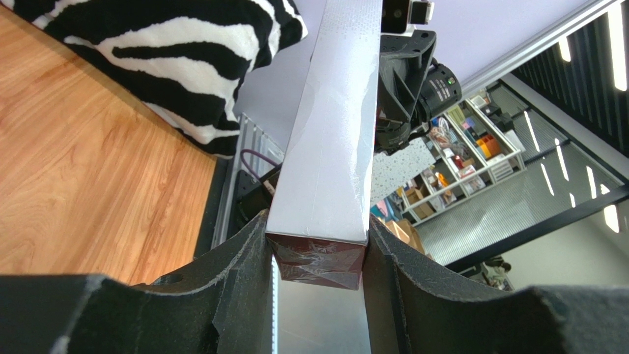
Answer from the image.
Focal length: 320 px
Seen from the wrist camera, the zebra cloth at 178,49 is offset from the fingertips by 20.5 cm to the left.
The remaining forward travel before the fingers are even with the zebra cloth at 178,49 is 35.2 cm.
